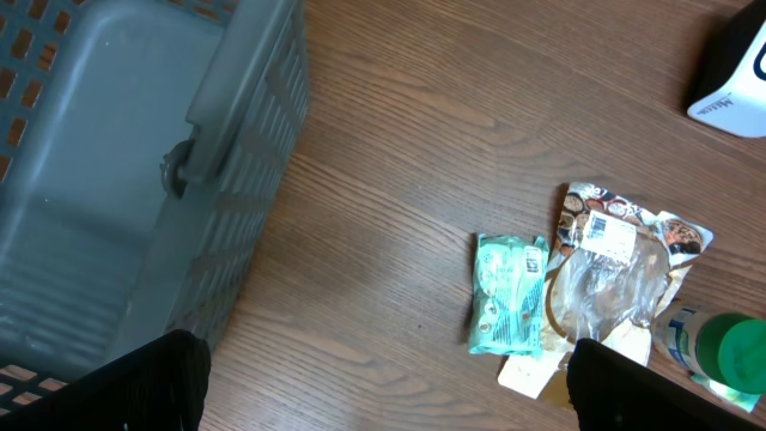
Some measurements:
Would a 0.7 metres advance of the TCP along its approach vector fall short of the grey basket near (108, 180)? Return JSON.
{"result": false}

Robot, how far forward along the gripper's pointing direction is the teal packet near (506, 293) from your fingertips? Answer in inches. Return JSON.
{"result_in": 9.6}

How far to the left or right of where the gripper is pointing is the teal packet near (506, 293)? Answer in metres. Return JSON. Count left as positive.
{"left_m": -0.123}

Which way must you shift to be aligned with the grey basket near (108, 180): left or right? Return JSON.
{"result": "left"}

